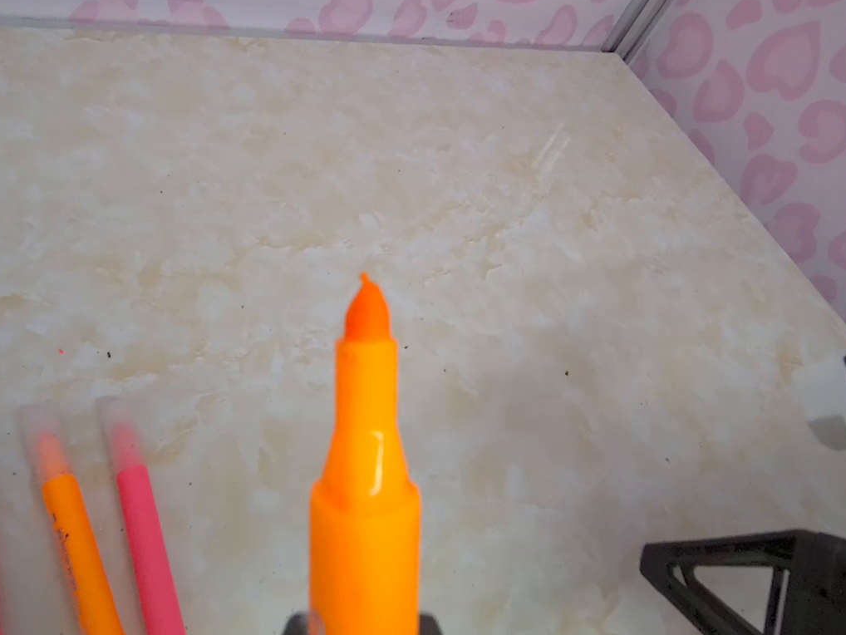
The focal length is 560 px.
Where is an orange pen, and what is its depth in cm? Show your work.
Pixel: (365, 493)
Edge pixels: (310, 550), (419, 551)
Size in the image = √((419 − 310)² + (551 − 550)²) = 109 px
True size ≈ 1.4 cm
Depth = focal length × true size / size in the image = 560 × 1.4 / 109 = 7.2 cm
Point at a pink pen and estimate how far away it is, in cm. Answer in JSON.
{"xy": [154, 580], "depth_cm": 25.5}
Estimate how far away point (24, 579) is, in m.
0.250
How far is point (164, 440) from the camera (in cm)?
30.1
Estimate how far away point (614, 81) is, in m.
0.684
